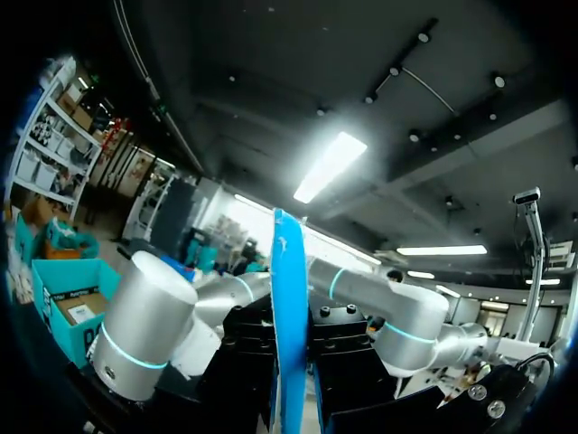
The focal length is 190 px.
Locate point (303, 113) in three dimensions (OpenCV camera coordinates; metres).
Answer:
(0.123, -1.423, 2.216)

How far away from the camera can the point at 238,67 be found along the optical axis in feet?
5.706

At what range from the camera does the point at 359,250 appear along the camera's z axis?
4807 mm

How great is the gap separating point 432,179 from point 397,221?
1.308 meters

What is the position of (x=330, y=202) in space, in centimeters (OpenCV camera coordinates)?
(74.6, -40.5, 396.0)

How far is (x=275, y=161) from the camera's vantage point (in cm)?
348.5

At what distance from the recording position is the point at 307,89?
1827 mm

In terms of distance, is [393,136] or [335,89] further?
[393,136]

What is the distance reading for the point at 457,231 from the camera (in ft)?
7.972

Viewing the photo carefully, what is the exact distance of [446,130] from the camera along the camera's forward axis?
1.345 m

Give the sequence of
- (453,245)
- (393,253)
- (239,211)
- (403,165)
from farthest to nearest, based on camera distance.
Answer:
1. (239,211)
2. (393,253)
3. (453,245)
4. (403,165)

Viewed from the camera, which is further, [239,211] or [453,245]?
[239,211]

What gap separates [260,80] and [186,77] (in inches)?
55.08

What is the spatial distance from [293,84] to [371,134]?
112.3 centimetres

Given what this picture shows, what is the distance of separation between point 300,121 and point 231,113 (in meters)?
1.148

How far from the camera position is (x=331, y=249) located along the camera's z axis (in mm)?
5023

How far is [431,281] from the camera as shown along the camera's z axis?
4518mm

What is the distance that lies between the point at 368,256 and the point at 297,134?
3.718 metres

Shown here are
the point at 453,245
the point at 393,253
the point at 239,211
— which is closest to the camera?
the point at 453,245

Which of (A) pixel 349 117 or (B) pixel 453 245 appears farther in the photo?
(B) pixel 453 245

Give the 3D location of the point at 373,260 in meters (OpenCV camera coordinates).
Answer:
(2.180, 1.063, 4.905)

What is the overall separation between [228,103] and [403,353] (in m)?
3.305

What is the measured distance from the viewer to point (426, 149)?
1.678 meters
